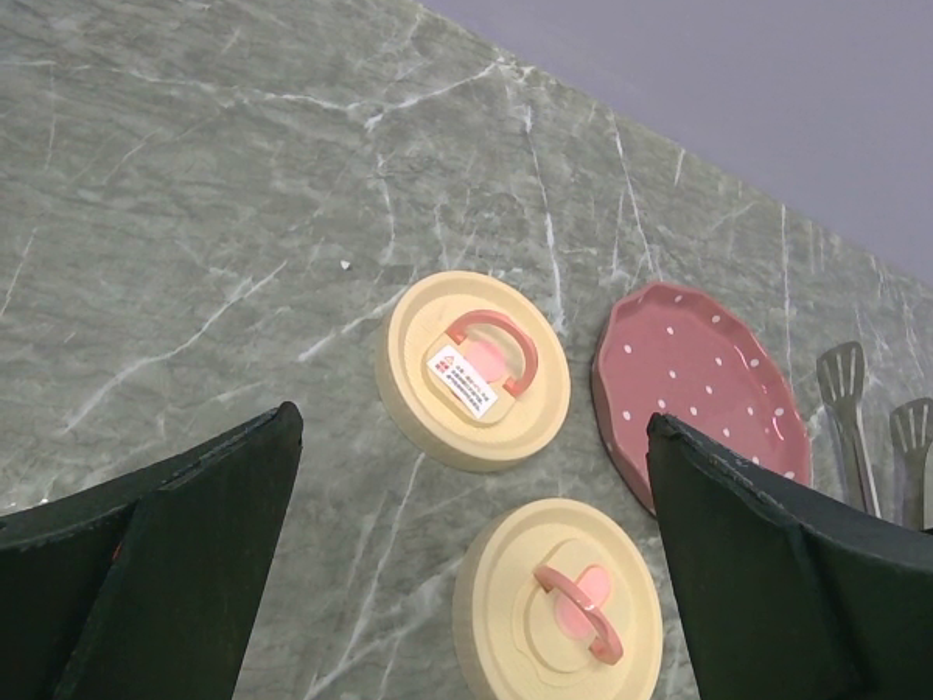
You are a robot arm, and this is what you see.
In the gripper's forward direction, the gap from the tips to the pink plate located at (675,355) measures 19.9 cm.
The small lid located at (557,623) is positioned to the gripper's right.
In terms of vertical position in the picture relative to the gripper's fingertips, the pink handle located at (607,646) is further down.
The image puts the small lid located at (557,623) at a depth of 29.3 cm.
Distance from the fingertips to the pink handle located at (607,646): 18.4 cm.
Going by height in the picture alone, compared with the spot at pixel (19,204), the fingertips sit lower.
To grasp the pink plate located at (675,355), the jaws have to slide right.
